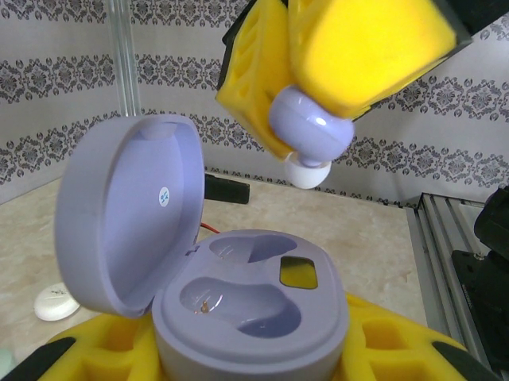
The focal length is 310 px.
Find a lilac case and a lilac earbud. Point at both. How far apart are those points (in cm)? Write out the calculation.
Lilac case: pixel (215, 278), depth ≈ 7.1 cm
Lilac earbud: pixel (310, 135), depth ≈ 6.9 cm
Gap in the image plane ≈ 3.8 cm
Depth gap = 7.1 - 6.9 = 0.2 cm
Distance = sqrt(gap in the image plane^2 + depth gap^2) = sqrt(3.8^2 + 0.2^2) = 3.8 cm
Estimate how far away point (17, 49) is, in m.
0.545
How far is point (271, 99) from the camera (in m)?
0.079
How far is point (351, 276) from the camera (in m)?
0.432
